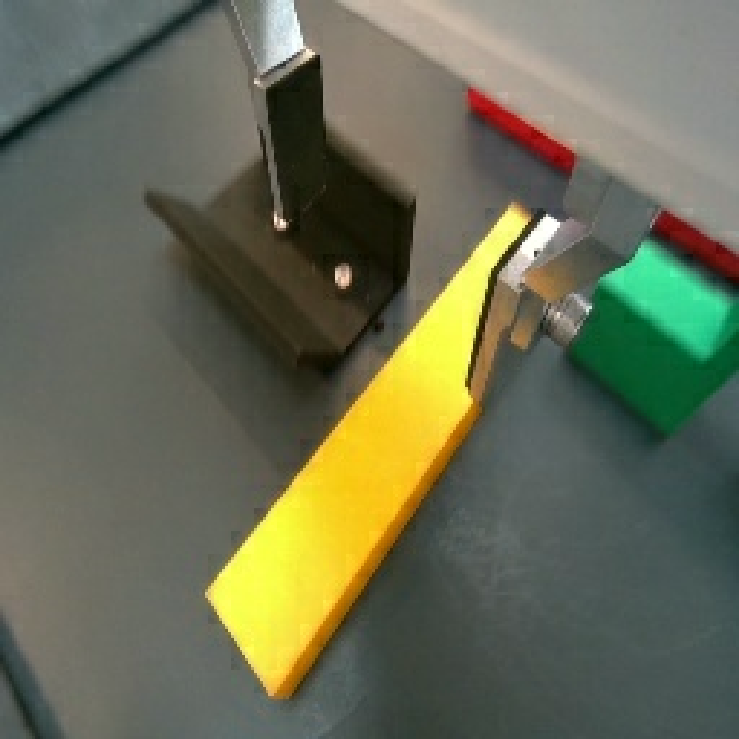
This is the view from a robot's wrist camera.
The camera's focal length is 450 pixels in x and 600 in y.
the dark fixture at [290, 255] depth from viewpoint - 26.4 cm
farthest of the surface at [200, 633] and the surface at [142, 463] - the surface at [142, 463]
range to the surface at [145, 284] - 26.5 cm
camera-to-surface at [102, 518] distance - 21.2 cm
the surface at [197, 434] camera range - 22.8 cm
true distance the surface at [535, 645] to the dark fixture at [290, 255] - 19.5 cm
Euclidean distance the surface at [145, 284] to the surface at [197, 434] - 8.5 cm
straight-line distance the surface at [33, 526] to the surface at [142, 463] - 5.2 cm
